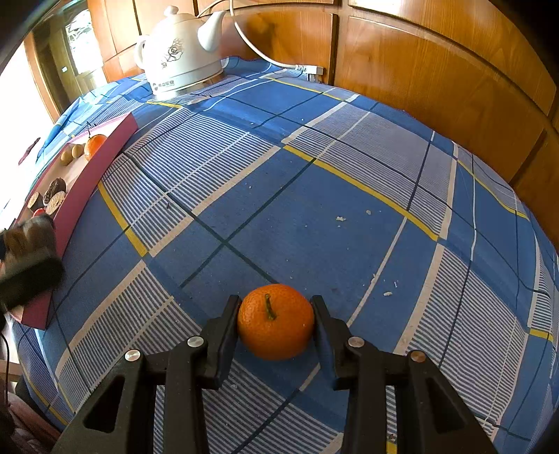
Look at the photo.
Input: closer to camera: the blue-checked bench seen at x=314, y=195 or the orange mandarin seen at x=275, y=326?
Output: Looks like the orange mandarin.
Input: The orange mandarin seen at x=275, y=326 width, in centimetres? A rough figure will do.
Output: Somewhere near 4 cm.
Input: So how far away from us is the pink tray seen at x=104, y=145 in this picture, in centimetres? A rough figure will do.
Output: 18 cm.
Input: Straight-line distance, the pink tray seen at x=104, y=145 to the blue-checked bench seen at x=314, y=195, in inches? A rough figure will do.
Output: 10 in or so.
